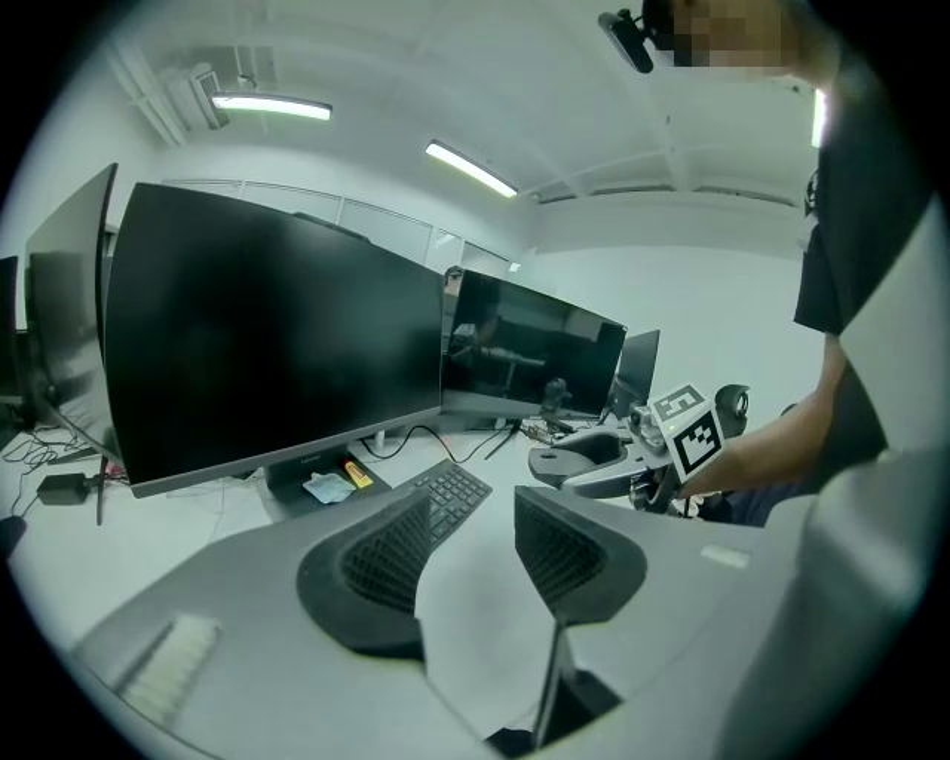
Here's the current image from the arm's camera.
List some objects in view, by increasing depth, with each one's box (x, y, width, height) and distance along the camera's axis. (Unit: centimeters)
- light blue cloth: [303, 474, 53, 31], 33.7 cm
- black keyboard: [411, 460, 80, 91], 41.1 cm
- black computer monitor: [442, 272, 183, 147], 58.0 cm
- black computer monitor: [618, 330, 43, 74], 79.5 cm

